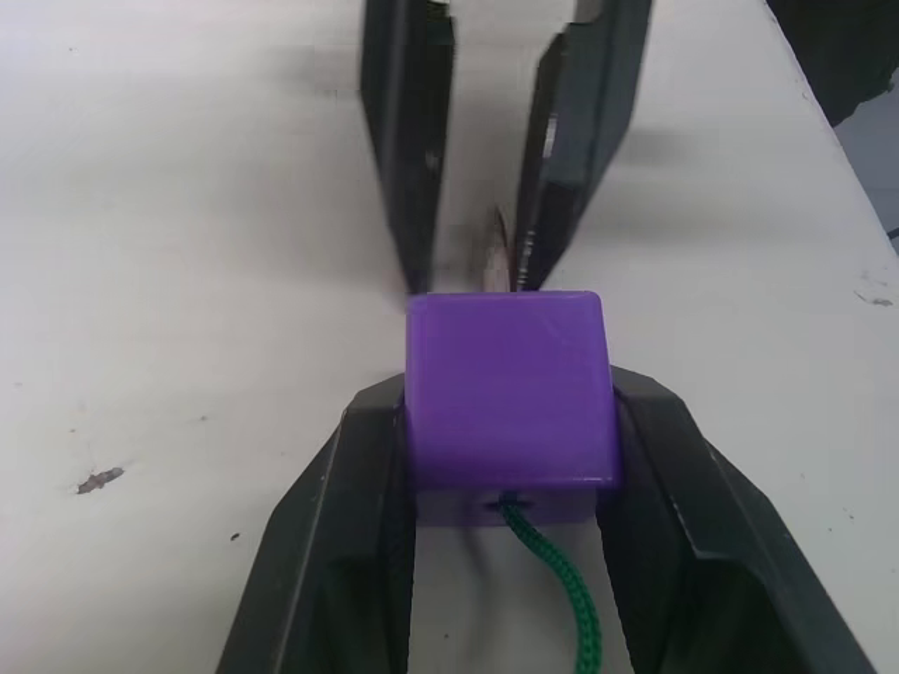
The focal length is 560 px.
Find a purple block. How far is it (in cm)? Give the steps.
Pixel: (510, 403)
Endpoints: (406, 411), (613, 405)
Size in pixels = sqrt((613 - 406)**2 + (411 - 405)**2) = 207 px
Actual size ~ 2.8 cm
Depth = focal length * actual size / size in pixels = 560 * 2.8 / 207 = 7.6 cm
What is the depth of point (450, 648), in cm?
8.3
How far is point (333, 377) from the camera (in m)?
0.103
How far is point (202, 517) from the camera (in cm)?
9.1
